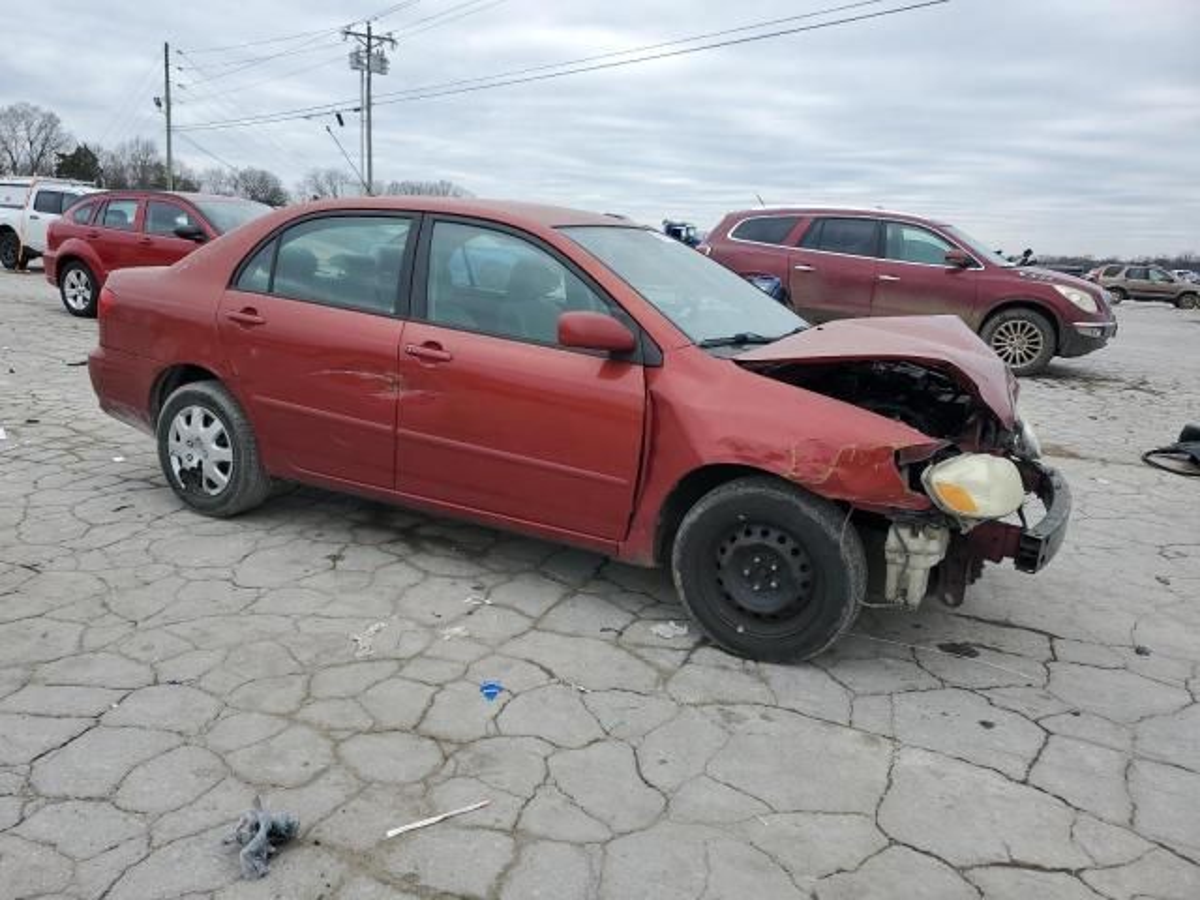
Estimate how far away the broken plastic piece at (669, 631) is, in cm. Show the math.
Endpoints: (651, 631), (688, 627)
Real size ~ 14.4 cm
Apparent size = sqrt((688 - 651)**2 + (631 - 627)**2) = 37 px
Focal length ~ 920 px
Depth = focal length * real size / apparent size = 920 * 14.4 / 37 = 358.1 cm
